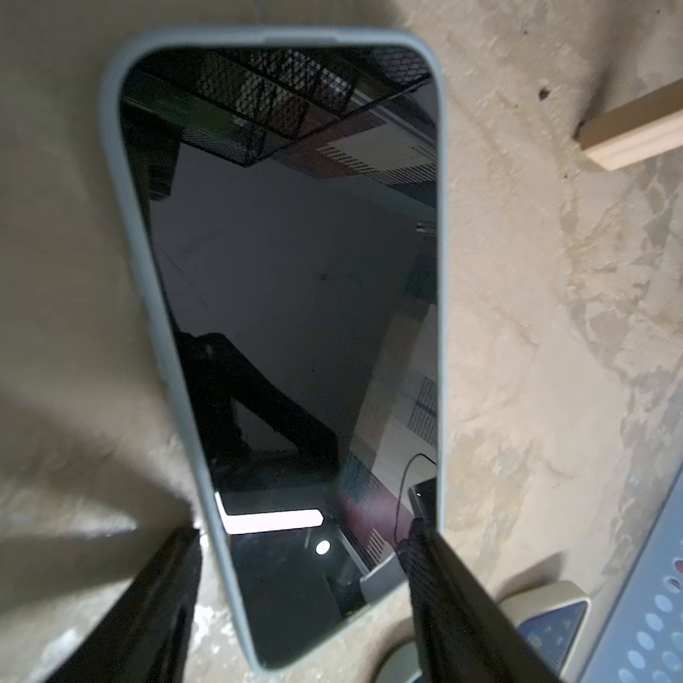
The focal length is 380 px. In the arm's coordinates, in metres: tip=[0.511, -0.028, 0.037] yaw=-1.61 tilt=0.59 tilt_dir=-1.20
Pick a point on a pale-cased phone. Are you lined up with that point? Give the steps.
Pale-cased phone: at (299, 296)
Where the gripper would land: (293, 526)
Offset right in the image ≈ 0.001 m
Offset up in the image ≈ 0.058 m
Image right, in the arm's axes = (cos(yaw), sin(yaw)) = (cos(-1.61), sin(-1.61)) = (-0.039, -0.999)
Image up, in the arm's axes = (-sin(yaw), cos(yaw)) = (0.999, -0.039)
Move = offset right × image right + offset up × image up = 0.001 × (-0.039, -0.999) + 0.058 × (0.999, -0.039) = (0.058, -0.003) m
Goal = tip + move = (0.511, -0.028) + (0.058, -0.003) = (0.569, -0.031) m
Distance to move = √(0.058² + (-0.003)²) = 0.058 m
Lined up (within 0.02 m)? 0.058 ≥ 0.02, so no
